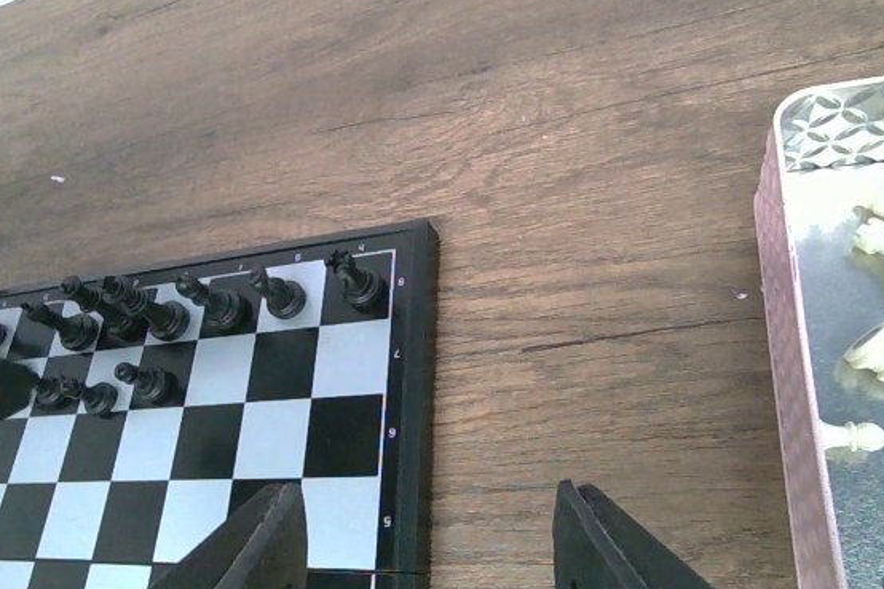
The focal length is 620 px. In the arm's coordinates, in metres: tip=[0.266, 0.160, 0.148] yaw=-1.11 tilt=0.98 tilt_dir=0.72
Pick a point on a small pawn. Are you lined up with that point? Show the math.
Small pawn: pixel (153, 383)
Going straight down, the gripper lands at: (572, 585)
Gap right in the image ~ -0.172 m
Gap up in the image ~ 0.084 m
Image right, in the arm's axes = (cos(yaw), sin(yaw)) = (cos(-1.11), sin(-1.11)) = (0.445, -0.896)
Image up, in the arm's axes = (-sin(yaw), cos(yaw)) = (0.896, 0.445)
Move = gap right * image right + gap up * image up = -0.172 * (0.445, -0.896) + 0.084 * (0.896, 0.445) = (-0.001, 0.191) m
Target = tip + move = (0.266, 0.160) + (-0.001, 0.191) = (0.265, 0.351) m
Length of the move = sqrt((-0.001)**2 + 0.191**2) = 0.191 m
Lined up (within 0.02 m)? 0.191 >= 0.02, so no
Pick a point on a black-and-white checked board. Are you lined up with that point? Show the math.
Black-and-white checked board: pixel (47, 519)
Going straight down, the gripper lands at: (572, 585)
Gap right in the image ~ -0.222 m
Gap up in the image ~ 0.029 m
Image right, in the arm's axes = (cos(yaw), sin(yaw)) = (cos(-1.11), sin(-1.11)) = (0.445, -0.896)
Image up, in the arm's axes = (-sin(yaw), cos(yaw)) = (0.896, 0.445)
Move = gap right * image right + gap up * image up = -0.222 * (0.445, -0.896) + 0.029 * (0.896, 0.445) = (-0.073, 0.212) m
Target = tip + move = (0.266, 0.160) + (-0.073, 0.212) = (0.193, 0.372) m
Length of the move = sqrt((-0.073)**2 + 0.212**2) = 0.224 m
Lined up (within 0.02 m)? 0.224 >= 0.02, so no
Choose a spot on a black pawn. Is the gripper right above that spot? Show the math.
Black pawn: pixel (284, 296)
Going straight down, the gripper lands at: (572, 585)
Gap right in the image ~ -0.103 m
Gap up in the image ~ 0.112 m
Image right, in the arm's axes = (cos(yaw), sin(yaw)) = (cos(-1.11), sin(-1.11)) = (0.445, -0.896)
Image up, in the arm's axes = (-sin(yaw), cos(yaw)) = (0.896, 0.445)
Move = gap right * image right + gap up * image up = -0.103 * (0.445, -0.896) + 0.112 * (0.896, 0.445) = (0.055, 0.142) m
Target = tip + move = (0.266, 0.160) + (0.055, 0.142) = (0.321, 0.302) m
Length of the move = sqrt(0.055**2 + 0.142**2) = 0.152 m
Lined up (within 0.02 m)? 0.152 >= 0.02, so no
